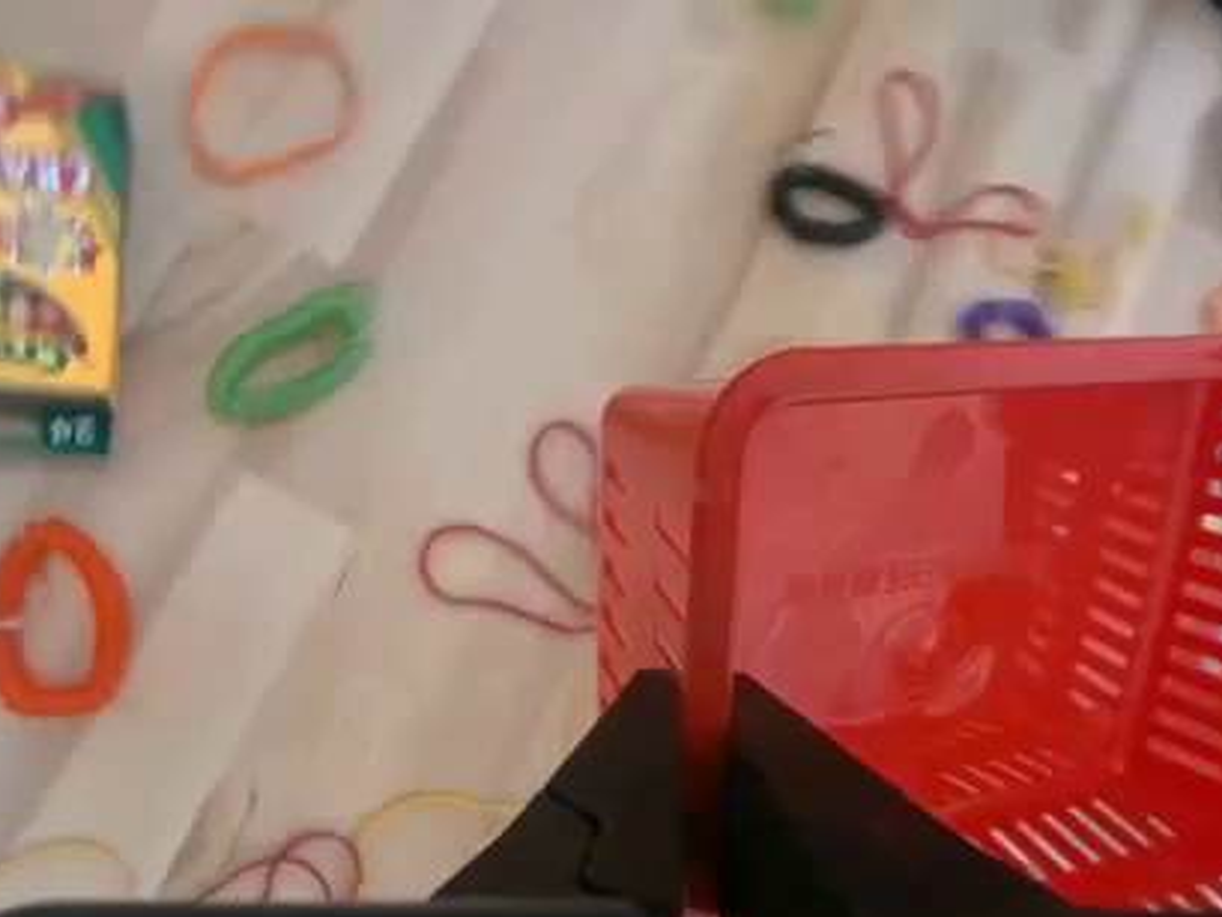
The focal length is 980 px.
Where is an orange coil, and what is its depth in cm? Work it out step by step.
Pixel: (34, 700)
Edges: (56, 518), (56, 715)
Size in pixels = 715 − 518 = 197 px
True size ≈ 6.0 cm
Depth = focal length × true size / size in pixels = 980 × 6.0 / 197 = 29.8 cm
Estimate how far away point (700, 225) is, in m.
0.402
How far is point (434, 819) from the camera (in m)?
0.337
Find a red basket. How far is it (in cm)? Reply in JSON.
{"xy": [1136, 577], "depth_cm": 19.7}
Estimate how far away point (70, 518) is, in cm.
30.3
